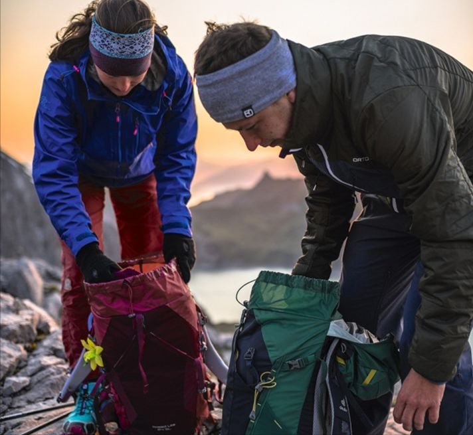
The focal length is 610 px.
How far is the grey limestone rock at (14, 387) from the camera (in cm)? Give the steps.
Edge pixels: (3, 385), (29, 385)
True size ~ 19.9 cm
Apparent size = 29 - 3 = 26 px
Distance from the camera = focal length * true size / apparent size = 610 * 19.9 / 26 = 466.9 cm
